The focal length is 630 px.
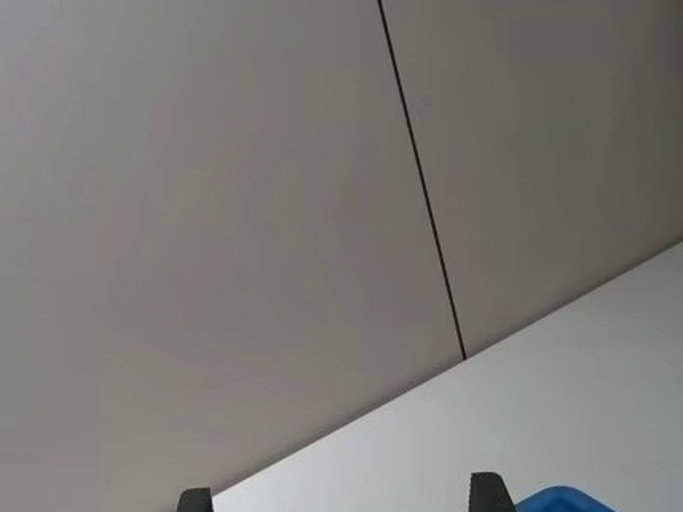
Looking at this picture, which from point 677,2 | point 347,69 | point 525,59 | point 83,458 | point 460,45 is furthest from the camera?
point 677,2

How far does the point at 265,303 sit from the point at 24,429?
0.706ft

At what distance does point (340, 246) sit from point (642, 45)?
43.8 centimetres

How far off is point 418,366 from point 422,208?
6.23 inches

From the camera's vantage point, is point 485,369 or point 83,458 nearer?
point 83,458

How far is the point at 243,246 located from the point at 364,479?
0.709 ft

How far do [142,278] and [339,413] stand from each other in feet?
0.750

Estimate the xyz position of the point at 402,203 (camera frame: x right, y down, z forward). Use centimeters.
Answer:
(5.8, -4.9, 60.6)

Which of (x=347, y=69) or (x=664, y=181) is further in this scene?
(x=664, y=181)

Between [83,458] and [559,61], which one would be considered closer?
[83,458]

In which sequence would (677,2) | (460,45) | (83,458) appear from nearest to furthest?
(83,458)
(460,45)
(677,2)

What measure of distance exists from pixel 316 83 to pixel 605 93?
0.356m

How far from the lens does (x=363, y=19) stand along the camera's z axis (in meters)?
0.567

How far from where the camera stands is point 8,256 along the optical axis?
44.2 centimetres

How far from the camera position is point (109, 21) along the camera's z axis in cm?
46.4

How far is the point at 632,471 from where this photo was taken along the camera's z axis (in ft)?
1.423

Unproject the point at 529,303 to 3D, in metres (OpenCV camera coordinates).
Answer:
(0.205, 0.054, 0.701)

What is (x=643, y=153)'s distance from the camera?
0.761 meters

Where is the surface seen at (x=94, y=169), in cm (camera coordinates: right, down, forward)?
(-18.6, -6.5, 46.7)

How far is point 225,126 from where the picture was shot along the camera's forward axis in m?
0.514

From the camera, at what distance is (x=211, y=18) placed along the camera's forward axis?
0.501 metres

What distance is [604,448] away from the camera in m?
0.464

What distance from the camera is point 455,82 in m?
0.621
